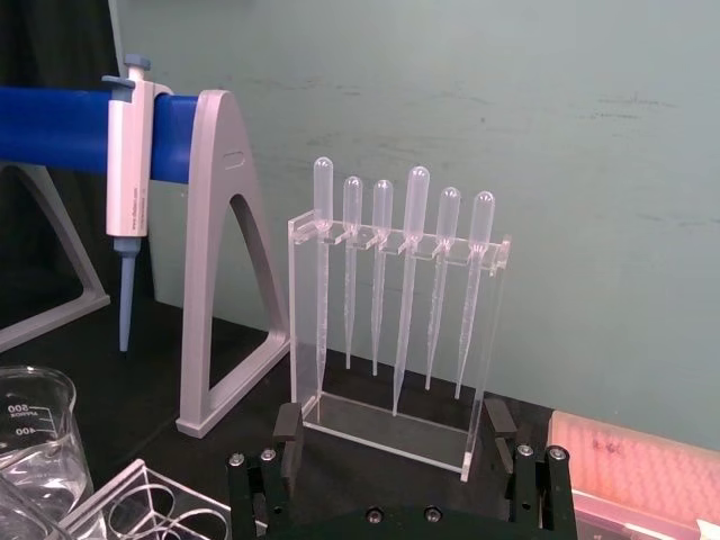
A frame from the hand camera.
Of the two, point (599, 104) and point (74, 452), the farther is point (599, 104).
A straight line from point (218, 474) to point (599, 104) would be 594 mm long.
The camera sees point (218, 474) at a depth of 351 mm.
Judging by eye, point (611, 309) is 647 mm from the camera.
Measured from the camera, point (444, 57) is 619 mm away.
The scene depth at point (129, 284) is 366 mm.
The scene depth at point (399, 55) is 645 mm.
The segment joining point (399, 55) and point (129, 284) has a length of 497 mm.
